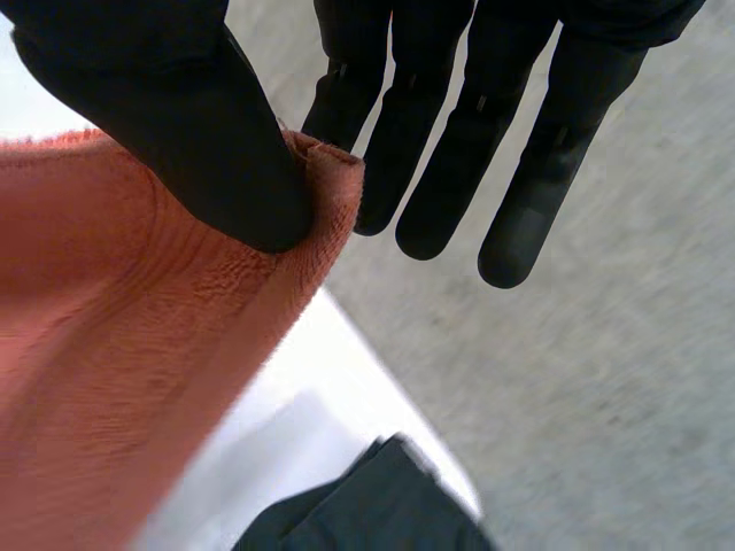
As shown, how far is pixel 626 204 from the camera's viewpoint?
0.526 m

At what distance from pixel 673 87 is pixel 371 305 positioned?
445 mm

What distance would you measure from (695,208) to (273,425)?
51.3 cm

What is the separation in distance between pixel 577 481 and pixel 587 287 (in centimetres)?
24.8

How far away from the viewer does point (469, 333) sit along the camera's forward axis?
60.7 cm

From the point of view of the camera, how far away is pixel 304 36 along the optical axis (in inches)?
24.71

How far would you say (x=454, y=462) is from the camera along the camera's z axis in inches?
24.61

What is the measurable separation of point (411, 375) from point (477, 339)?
109 millimetres

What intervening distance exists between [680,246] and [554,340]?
0.177 metres

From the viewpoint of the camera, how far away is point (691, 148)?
495 mm

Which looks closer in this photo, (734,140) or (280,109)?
(734,140)

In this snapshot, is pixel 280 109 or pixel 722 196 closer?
pixel 722 196

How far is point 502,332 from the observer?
0.591 m

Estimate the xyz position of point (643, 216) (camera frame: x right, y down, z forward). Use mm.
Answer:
(325, -64, 520)

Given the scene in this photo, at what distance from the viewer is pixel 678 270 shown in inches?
20.20

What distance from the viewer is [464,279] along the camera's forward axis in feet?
1.982

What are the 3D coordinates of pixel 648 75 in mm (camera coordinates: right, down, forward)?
(318, -220, 500)

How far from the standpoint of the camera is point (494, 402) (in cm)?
60.0

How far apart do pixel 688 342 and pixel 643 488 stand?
0.187m

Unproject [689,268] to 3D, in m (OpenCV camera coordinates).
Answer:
(0.370, -0.004, 0.509)
